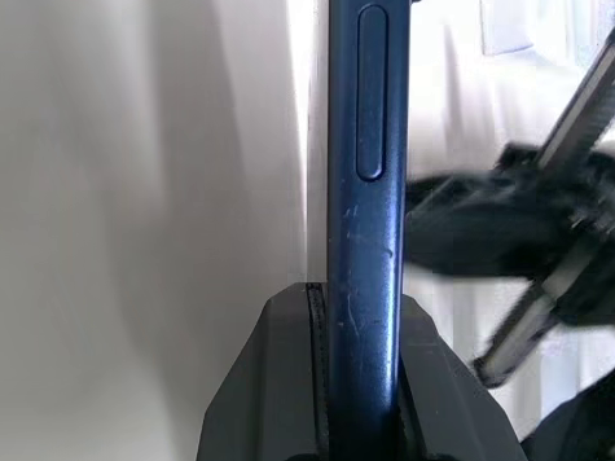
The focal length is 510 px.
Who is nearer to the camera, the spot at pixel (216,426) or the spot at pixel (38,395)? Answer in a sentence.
Depth-wise, of the spot at pixel (216,426) and the spot at pixel (38,395), the nearer is the spot at pixel (216,426).
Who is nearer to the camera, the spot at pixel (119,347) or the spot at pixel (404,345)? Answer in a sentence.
Depth-wise, of the spot at pixel (119,347) and the spot at pixel (404,345), the nearer is the spot at pixel (404,345).
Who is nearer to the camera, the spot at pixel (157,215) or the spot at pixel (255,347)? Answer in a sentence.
Depth-wise, of the spot at pixel (157,215) and the spot at pixel (255,347), the nearer is the spot at pixel (255,347).
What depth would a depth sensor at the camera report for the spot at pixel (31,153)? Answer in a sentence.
The distance between the lens and the spot at pixel (31,153) is 89 millimetres.
